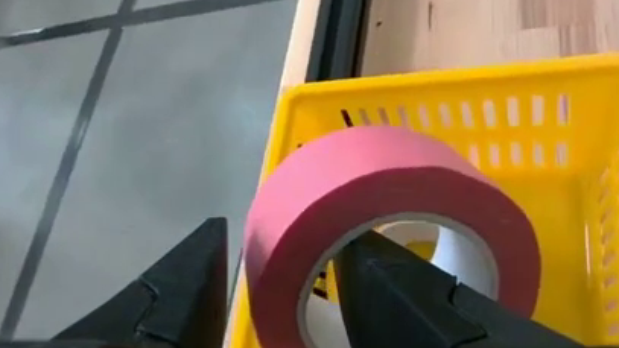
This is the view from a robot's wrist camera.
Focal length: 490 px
Is the separation between the pink tape roll at (282, 240) and the camera under 0.4 ft?

yes

Is the separation between pixel (131, 265) and the camera under 6 ft?

yes

Is the separation between pixel (8, 245) and the camera under 10 ft?

yes

Is the separation between pixel (149, 119) and the camera under 3.9 ft?

no

Is the separation between pixel (221, 192) and the camera under 3.3 ft?

no

